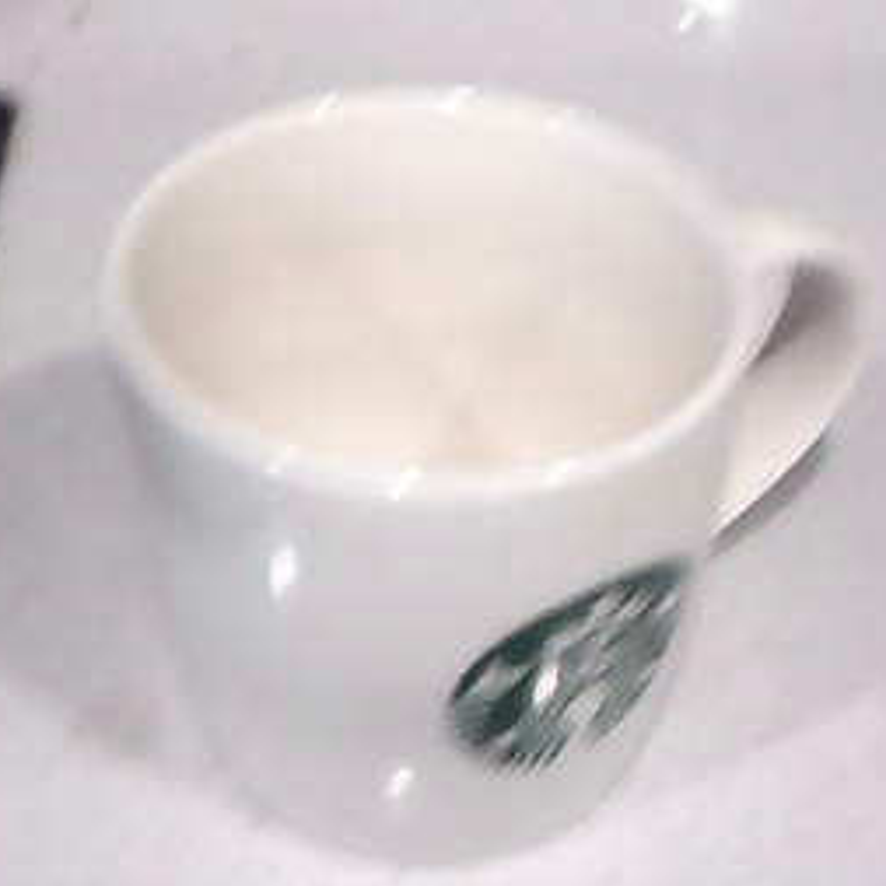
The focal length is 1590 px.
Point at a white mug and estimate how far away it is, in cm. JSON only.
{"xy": [460, 386], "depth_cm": 27.6}
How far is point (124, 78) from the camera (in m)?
0.409
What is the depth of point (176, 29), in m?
0.429
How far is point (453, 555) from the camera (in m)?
0.187
